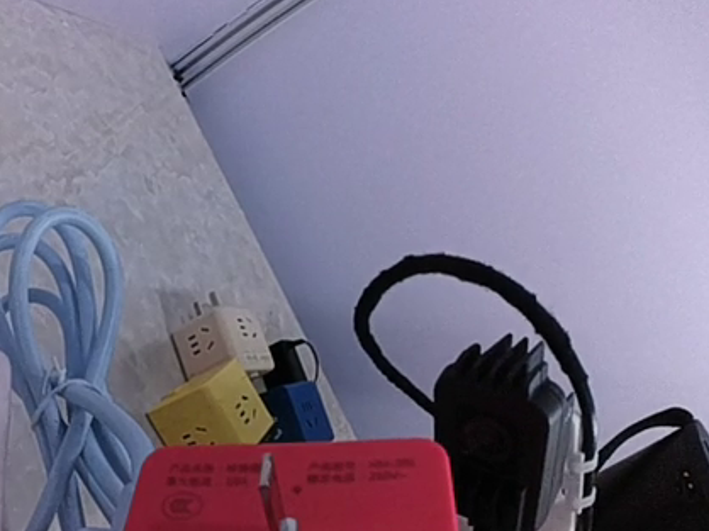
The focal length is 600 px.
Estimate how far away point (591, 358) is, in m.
0.647
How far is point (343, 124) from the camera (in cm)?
74.7
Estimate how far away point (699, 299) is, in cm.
58.0
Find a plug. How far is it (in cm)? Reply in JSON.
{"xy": [224, 333], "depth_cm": 46.5}
